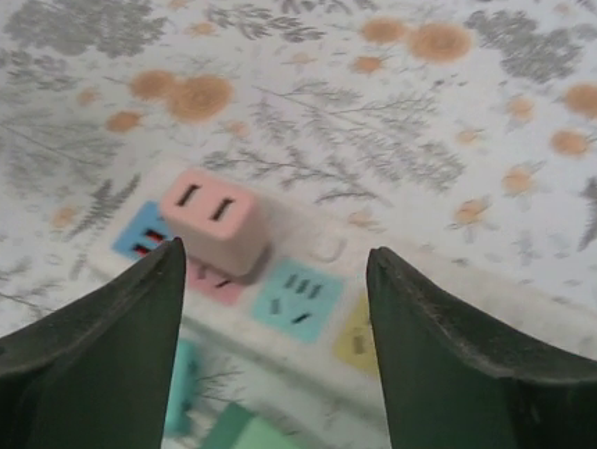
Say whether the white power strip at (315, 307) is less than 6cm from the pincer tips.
no
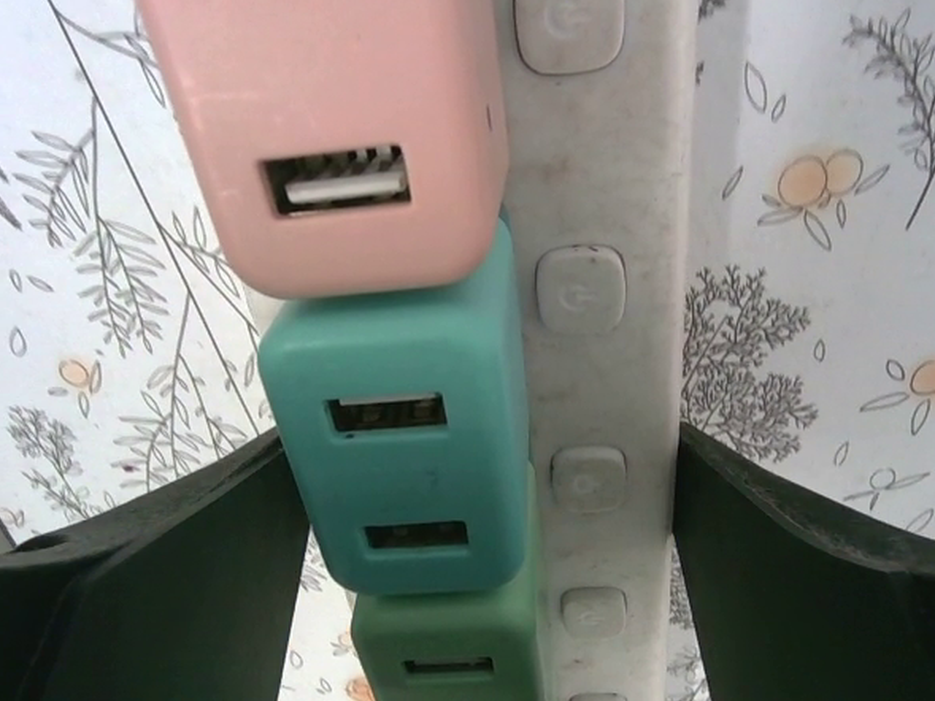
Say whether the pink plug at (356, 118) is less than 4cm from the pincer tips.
no
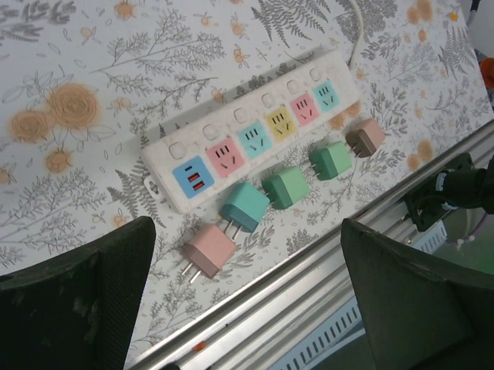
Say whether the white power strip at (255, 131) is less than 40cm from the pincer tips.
yes
